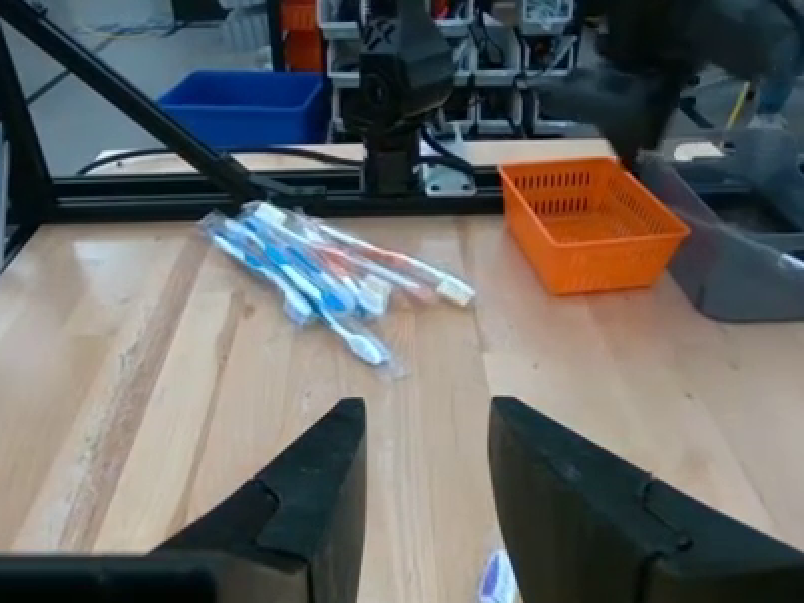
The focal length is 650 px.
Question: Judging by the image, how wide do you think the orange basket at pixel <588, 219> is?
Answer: 13.2 cm

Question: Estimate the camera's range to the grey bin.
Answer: 46.1 cm

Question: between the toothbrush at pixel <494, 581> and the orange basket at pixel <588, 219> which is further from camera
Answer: the orange basket

